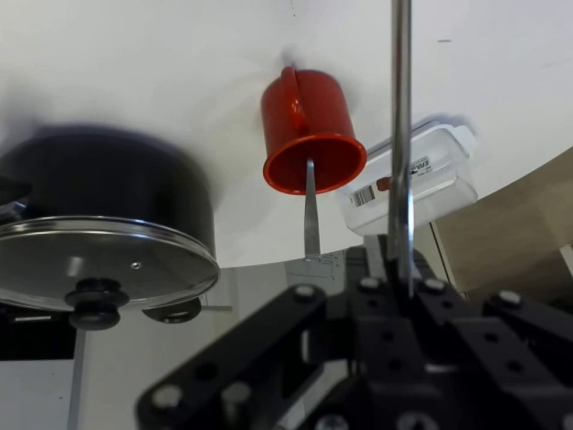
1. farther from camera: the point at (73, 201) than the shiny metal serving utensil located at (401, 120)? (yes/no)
Yes
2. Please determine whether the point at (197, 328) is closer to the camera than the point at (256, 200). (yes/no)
No
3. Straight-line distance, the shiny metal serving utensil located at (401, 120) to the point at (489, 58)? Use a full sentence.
The estimated distance from the point at (489, 58) to the shiny metal serving utensil located at (401, 120) is 32.1 centimetres.
